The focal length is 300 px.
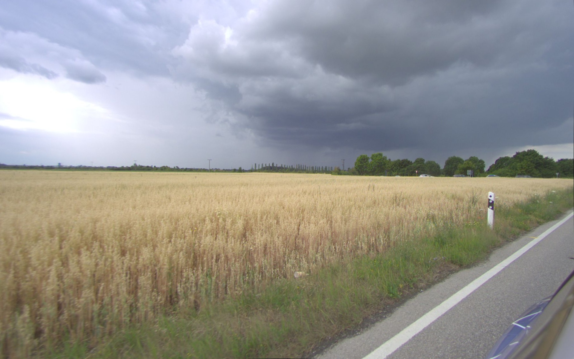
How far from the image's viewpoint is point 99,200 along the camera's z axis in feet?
20.4

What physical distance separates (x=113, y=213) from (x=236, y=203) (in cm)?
239

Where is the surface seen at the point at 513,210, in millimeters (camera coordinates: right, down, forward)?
(8625, 1230, 11120)

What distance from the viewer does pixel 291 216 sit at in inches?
235

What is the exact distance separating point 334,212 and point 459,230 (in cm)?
345

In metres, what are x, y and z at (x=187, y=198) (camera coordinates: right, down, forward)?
(-2.17, 0.48, 6.74)

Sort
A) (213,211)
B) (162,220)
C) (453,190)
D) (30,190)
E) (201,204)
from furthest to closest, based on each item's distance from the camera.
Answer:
1. (453,190)
2. (30,190)
3. (201,204)
4. (213,211)
5. (162,220)

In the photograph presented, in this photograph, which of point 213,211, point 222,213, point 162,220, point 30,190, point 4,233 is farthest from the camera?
point 30,190

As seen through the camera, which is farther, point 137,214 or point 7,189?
point 7,189

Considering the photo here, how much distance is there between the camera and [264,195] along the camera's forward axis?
8.04 metres

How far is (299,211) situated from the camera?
6.09 meters

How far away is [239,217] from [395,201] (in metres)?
5.45

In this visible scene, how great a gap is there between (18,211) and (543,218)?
1365 cm

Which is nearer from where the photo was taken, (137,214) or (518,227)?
(137,214)

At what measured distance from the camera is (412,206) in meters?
9.11

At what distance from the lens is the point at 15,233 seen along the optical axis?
3.54m

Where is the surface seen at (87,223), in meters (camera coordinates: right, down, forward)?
(-2.73, 0.64, 4.14)

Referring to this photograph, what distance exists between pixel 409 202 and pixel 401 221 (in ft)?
6.57

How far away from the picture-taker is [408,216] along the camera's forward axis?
7.22 metres

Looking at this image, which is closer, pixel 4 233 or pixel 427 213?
pixel 4 233

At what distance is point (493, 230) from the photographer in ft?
24.4

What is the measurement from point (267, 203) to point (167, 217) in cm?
226

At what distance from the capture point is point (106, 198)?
6.74 metres
